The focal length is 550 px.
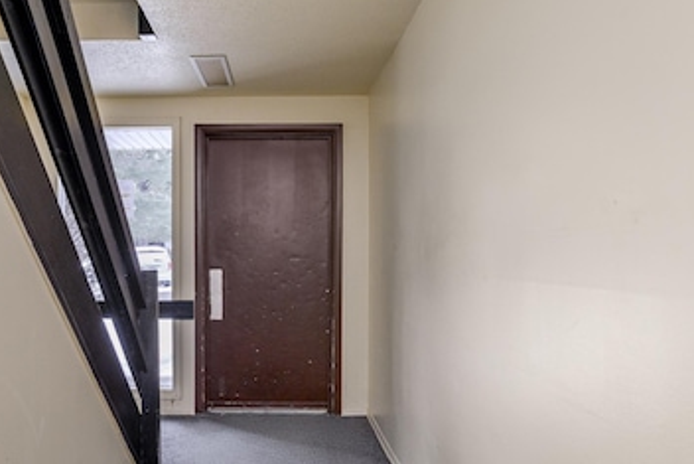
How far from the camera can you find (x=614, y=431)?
1.07 metres

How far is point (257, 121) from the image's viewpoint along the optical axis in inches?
145

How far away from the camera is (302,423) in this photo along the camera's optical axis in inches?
139

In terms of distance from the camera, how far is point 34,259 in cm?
140

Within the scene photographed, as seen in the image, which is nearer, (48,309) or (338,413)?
(48,309)

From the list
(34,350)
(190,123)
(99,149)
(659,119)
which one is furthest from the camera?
(190,123)

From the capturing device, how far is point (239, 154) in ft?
12.2

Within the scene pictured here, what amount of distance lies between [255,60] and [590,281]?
2.28 m

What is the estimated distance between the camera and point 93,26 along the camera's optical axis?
8.38 feet

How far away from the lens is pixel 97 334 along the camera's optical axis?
5.90ft

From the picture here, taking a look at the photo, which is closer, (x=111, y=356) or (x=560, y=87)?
(x=560, y=87)

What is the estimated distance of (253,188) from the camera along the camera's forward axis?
12.2 ft

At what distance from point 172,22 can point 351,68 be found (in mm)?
1111

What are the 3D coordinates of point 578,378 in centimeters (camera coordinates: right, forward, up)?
(45, 119, -30)

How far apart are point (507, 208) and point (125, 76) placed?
2488 millimetres

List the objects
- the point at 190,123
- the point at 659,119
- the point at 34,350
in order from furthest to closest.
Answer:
the point at 190,123 > the point at 34,350 > the point at 659,119

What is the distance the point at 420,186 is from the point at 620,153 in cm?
135

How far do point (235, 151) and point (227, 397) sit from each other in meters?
1.71

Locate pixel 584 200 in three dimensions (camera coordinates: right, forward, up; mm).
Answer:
(452, 1181, 59)

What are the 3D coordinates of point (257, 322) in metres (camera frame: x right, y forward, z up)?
(-0.64, 3.74, -0.63)

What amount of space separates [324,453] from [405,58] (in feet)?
6.88

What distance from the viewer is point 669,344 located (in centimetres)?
95
